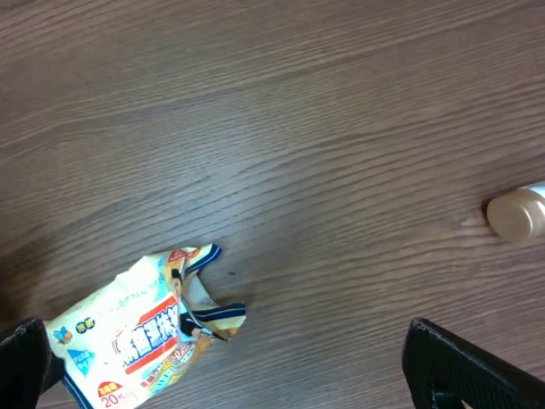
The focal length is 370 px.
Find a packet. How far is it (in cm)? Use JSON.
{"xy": [130, 336], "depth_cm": 35.8}
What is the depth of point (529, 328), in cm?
37.7
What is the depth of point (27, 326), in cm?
8.7
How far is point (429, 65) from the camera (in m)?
0.401
